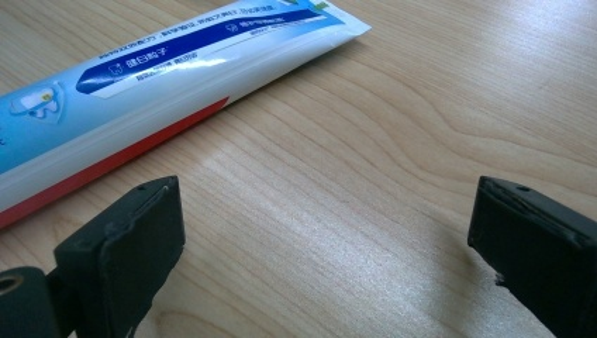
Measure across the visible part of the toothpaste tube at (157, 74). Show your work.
True size ≈ 3.7 cm
Edge pixels: (139, 39), (185, 127)
Size in the image = √((185 - 139)² + (127 - 39)²) = 99 px
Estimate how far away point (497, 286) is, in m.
0.096
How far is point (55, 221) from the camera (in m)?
0.114
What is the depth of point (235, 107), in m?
0.138
